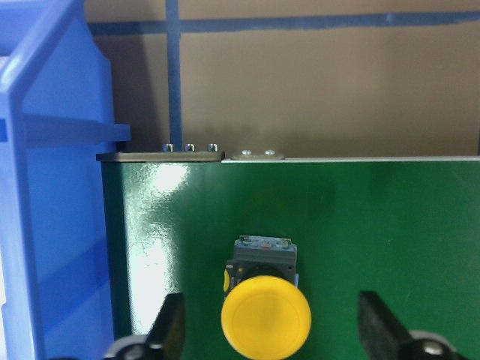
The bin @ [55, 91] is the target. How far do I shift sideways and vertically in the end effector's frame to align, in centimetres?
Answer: left 11.3, up 10.2
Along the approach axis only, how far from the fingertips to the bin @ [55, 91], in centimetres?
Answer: 3.9
